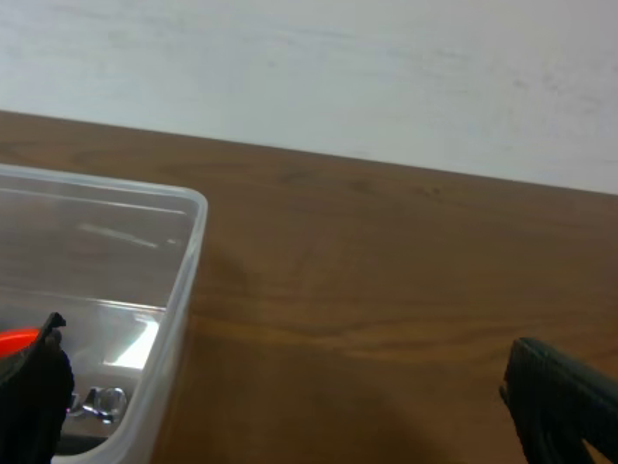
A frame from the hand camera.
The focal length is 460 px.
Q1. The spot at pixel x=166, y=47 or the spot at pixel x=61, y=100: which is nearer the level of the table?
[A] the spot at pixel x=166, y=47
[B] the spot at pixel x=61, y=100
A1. [B]

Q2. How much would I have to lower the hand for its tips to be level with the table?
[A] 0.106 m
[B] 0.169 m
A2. [B]

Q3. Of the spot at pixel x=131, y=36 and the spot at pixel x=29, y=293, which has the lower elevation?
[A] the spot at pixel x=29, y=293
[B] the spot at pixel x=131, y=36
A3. [A]

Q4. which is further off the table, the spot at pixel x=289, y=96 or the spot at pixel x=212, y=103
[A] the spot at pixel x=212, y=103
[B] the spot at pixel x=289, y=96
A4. [B]

